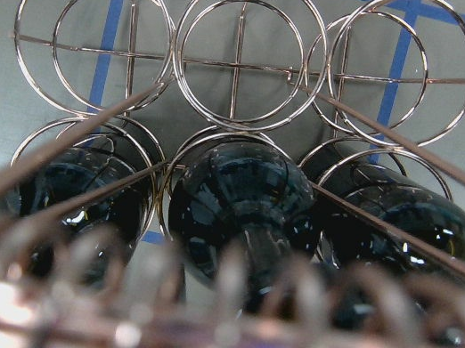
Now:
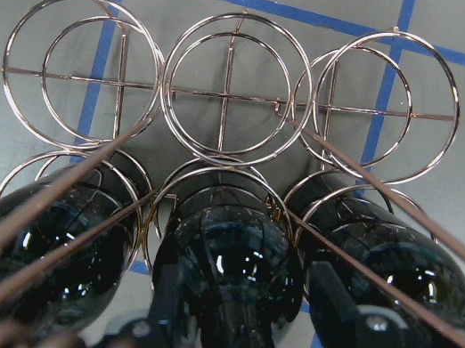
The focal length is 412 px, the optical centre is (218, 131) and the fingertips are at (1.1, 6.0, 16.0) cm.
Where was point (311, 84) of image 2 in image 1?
[326, 47]
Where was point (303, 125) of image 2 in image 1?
[317, 89]
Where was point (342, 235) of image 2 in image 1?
[357, 199]
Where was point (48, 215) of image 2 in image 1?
[63, 179]
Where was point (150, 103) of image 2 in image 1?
[163, 69]
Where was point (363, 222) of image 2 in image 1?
[379, 186]
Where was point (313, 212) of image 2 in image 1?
[327, 177]
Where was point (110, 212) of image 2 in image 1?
[125, 175]
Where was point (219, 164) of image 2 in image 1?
[232, 129]
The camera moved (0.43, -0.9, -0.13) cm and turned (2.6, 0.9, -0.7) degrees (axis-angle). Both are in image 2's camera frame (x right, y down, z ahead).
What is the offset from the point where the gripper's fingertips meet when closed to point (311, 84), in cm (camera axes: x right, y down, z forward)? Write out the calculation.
Same point in image 1: (326, 47)
Lens distortion: small
Without the rotation = (326, 47) rotated by (-2.6, -0.9, 0.7) degrees = (319, 68)
Parallax in y = 68 - 84 = -16 px
Pixels from centre = 68 - 131 = -63 px
Depth = (focal length × move down - pixels from centre × move ahead) / parallax = (412 × (-0.9) - (-63) × (-0.13)) / (-16) = (-370.8 - 8.19) / (-16) = -378.99 / (-16) = 23.7 cm
Right of the camera = (x - centre x) × depth / focal length = (311 - 218) × 23.7 / 412 = 5.3 cm
Down from the camera = (y - centre y) × depth / focal length = (84 - 131) × 23.7 / 412 = -2.7 cm
From the fingertips = (right, down, depth) - fingertips = (5.3, -2.7, 23.7) - (1.1, 6.0, 16.0) = (4.2, -8.7, 7.7) cm
Between the fingers? no
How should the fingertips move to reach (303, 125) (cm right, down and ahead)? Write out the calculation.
Same point in image 1: (317, 89)
Lens distortion: small
Without the rotation = (317, 89) rotated by (-2.6, -0.9, 0.7) degrees = (310, 109)
Parallax in y = 109 - 125 = -16 px
Pixels from centre = 109 - 131 = -22 px
Depth = (focal length × move down - pixels from centre × move ahead) / parallax = (412 × (-0.9) - (-22) × (-0.13)) / (-16) = (-370.8 - 2.86) / (-16) = -373.66 / (-16) = 23.4 cm
Right of the camera = (x - centre x) × depth / focal length = (303 - 218) × 23.4 / 412 = 4.8 cm
Down from the camera = (y - centre y) × depth / focal length = (125 - 131) × 23.4 / 412 = -0.3 cm
From the fingertips = (right, down, depth) - fingertips = (4.8, -0.3, 23.4) - (1.1, 6.0, 16.0) = (3.7, -6.3, 7.4) cm
Between the fingers? no
